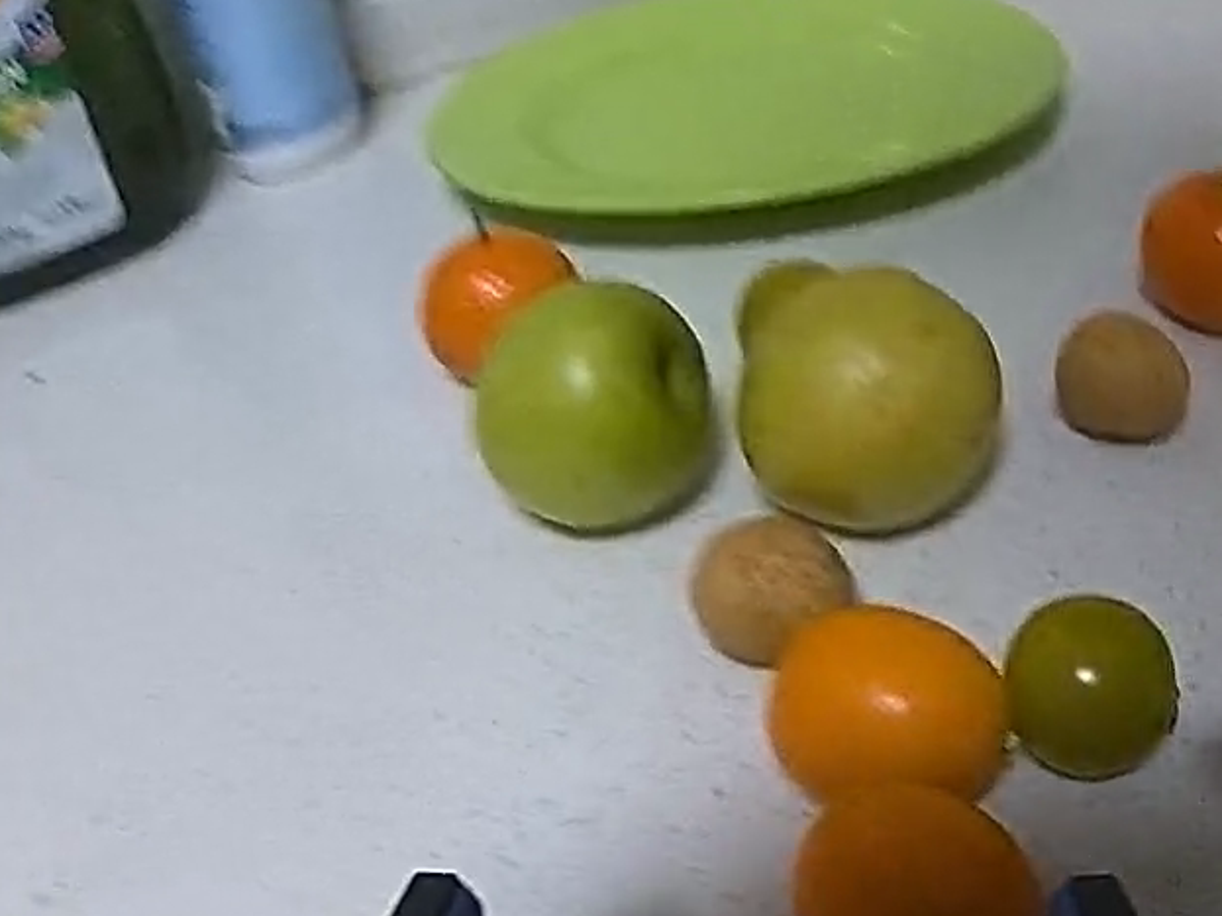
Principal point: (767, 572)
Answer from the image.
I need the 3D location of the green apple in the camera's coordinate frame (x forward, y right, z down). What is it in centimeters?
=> (22.3, -3.2, -3.5)
